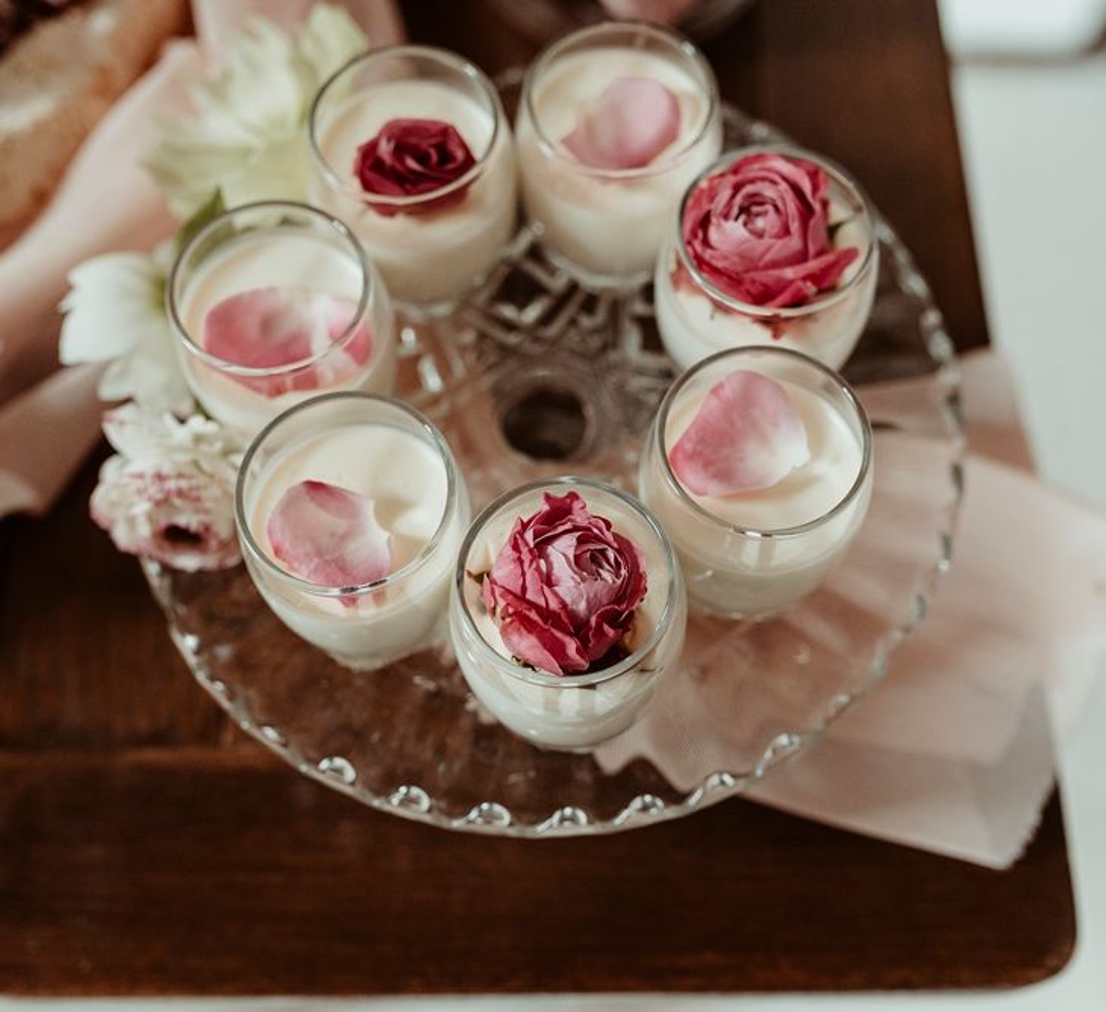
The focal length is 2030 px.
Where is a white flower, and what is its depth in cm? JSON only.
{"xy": [253, 115], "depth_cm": 71.1}
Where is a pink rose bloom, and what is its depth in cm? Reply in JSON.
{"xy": [564, 587], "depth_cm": 58.0}
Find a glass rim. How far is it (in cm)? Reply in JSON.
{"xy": [602, 671], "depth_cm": 57.9}
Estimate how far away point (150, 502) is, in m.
0.638
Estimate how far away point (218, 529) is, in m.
0.648
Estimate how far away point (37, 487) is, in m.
0.770
